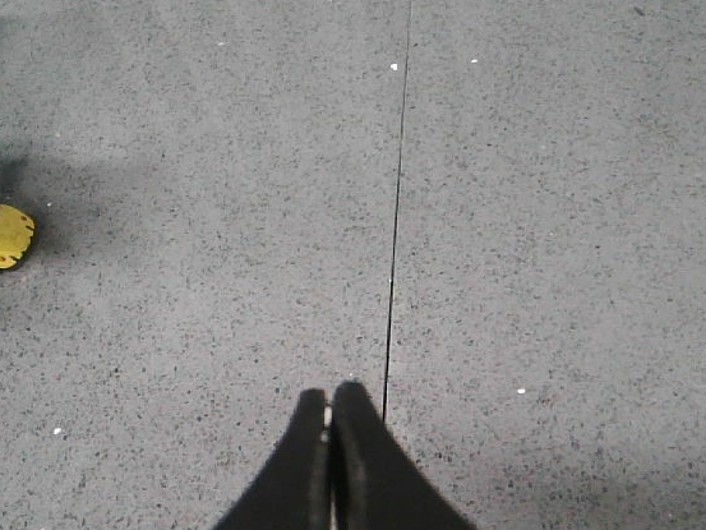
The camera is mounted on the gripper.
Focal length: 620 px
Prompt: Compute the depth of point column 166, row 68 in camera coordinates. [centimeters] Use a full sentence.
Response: From the lens, point column 166, row 68 is about 51.6 centimeters away.

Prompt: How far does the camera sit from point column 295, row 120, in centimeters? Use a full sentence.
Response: From the viewpoint of this photo, point column 295, row 120 is 46.3 centimeters away.

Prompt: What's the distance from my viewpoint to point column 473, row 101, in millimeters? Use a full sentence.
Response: Along the camera's viewing axis, point column 473, row 101 is 445 millimeters out.

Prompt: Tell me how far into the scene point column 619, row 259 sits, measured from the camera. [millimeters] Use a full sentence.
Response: From where the picture was taken, point column 619, row 259 is about 367 millimeters away.

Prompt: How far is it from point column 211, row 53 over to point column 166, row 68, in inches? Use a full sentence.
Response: The distance from point column 211, row 53 to point column 166, row 68 is 1.5 inches.

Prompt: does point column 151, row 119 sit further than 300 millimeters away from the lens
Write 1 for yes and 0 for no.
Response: 1

